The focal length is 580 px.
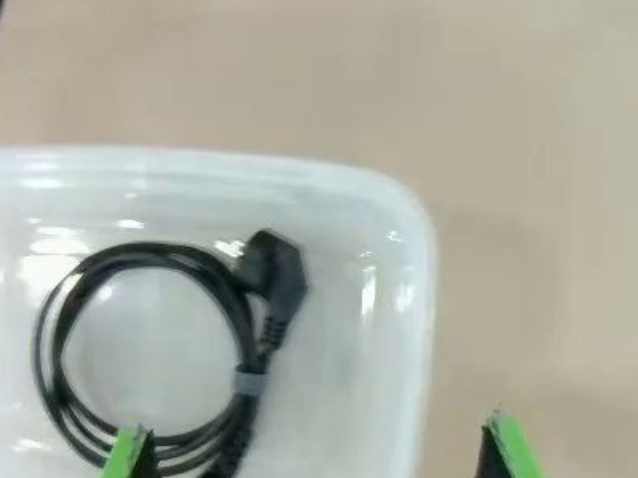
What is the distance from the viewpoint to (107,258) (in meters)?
0.343

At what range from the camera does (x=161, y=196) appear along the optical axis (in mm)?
310

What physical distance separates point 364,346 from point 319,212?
0.318 feet

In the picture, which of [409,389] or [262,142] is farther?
[262,142]

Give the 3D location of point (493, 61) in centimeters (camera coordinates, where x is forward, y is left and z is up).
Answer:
(35.8, -11.4, 11.8)

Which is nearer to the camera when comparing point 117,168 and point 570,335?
point 117,168

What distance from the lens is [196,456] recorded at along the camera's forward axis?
1.099 ft

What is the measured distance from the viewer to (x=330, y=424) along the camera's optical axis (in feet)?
1.128

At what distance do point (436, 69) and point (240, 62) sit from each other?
0.129m

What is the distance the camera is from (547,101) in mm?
353

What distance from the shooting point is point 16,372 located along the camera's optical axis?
36.4 cm

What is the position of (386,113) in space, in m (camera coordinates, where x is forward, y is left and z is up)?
(0.362, -0.043, 0.080)

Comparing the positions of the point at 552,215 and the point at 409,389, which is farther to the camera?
the point at 552,215

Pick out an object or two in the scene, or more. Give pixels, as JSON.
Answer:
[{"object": "clear plastic bin", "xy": [405, 242]}, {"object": "coiled black cable", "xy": [155, 364]}]

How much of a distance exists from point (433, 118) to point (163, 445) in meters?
0.267

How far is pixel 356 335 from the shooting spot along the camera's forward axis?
13.70 inches

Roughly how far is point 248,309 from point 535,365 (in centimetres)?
18.1

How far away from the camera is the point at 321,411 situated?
0.345 meters
